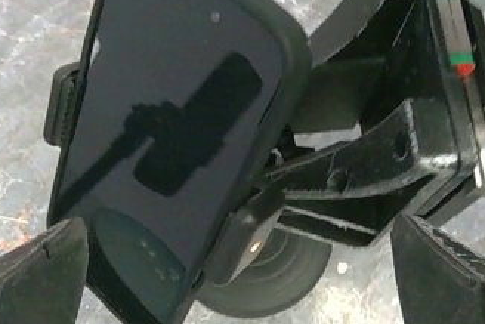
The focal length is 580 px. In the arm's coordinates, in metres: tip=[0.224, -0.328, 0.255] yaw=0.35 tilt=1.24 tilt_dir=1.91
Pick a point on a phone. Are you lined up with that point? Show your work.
Phone: pixel (194, 65)
Going straight down, the gripper lands at: (237, 263)
Error right in the image ≈ -0.014 m
Error up in the image ≈ 0.048 m
Image right, in the arm's axes = (cos(yaw), sin(yaw)) = (cos(0.35), sin(0.35)) = (0.939, 0.343)
Image up, in the arm's axes = (-sin(yaw), cos(yaw)) = (-0.343, 0.939)
Move = error right · image right + error up · image up = -0.014 · (0.939, 0.343) + 0.048 · (-0.343, 0.939) = (-0.030, 0.040) m
New position = tip + move = (0.224, -0.328) + (-0.030, 0.040) = (0.194, -0.288) m
Length of the move = √((-0.030)² + 0.040²) = 0.050 m
Lined up (within 0.02 m)? 0.050 ≥ 0.02, so no
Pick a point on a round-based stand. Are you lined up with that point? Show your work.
Round-based stand: pixel (283, 275)
Going straight down, the gripper lands at: (237, 263)
Error right in the image ≈ 0.032 m
Error up in the image ≈ 0.028 m (measured in the arm's xy plane; from this camera angle, the point appears below the landing spot)
Image right, in the arm's axes = (cos(yaw), sin(yaw)) = (cos(0.35), sin(0.35)) = (0.939, 0.343)
Image up, in the arm's axes = (-sin(yaw), cos(yaw)) = (-0.343, 0.939)
Move = error right · image right + error up · image up = 0.032 · (0.939, 0.343) + 0.028 · (-0.343, 0.939) = (0.020, 0.037) m
New position = tip + move = (0.224, -0.328) + (0.020, 0.037) = (0.244, -0.291) m
Length of the move = √(0.020² + 0.037²) = 0.042 m
Lined up (within 0.02 m)? 0.042 ≥ 0.02, so no
